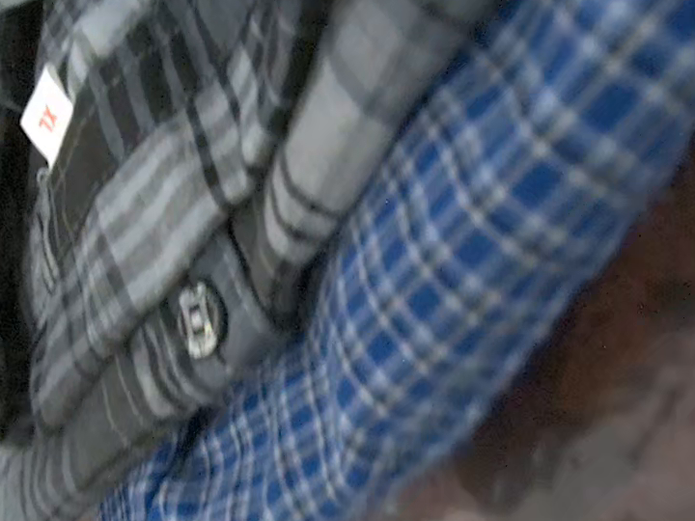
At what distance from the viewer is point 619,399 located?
0.323 ft

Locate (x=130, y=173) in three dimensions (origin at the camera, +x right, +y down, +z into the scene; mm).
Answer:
(-42, -16, 119)

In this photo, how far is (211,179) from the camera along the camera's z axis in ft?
0.327

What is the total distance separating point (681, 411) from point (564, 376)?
1.5 centimetres

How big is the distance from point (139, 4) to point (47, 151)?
4.8cm

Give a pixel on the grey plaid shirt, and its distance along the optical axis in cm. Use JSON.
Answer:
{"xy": [221, 34], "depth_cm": 10.5}

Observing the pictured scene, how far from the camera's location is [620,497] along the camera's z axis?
9.7 centimetres

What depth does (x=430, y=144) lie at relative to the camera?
0.074 meters

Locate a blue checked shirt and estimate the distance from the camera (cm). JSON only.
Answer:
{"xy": [520, 188], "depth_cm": 6.8}

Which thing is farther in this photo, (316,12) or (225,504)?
(225,504)

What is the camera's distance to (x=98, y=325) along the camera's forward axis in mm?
120

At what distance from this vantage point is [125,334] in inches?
4.57

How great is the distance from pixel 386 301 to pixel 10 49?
0.513ft

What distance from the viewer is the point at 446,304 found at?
2.91 inches

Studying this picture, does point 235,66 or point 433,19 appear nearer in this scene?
point 433,19

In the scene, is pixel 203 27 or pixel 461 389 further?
pixel 203 27

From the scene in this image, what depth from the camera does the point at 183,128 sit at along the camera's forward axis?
0.108 meters

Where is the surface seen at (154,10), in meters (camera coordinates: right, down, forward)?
(-0.037, -0.045, 0.120)

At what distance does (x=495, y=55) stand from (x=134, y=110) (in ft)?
0.250
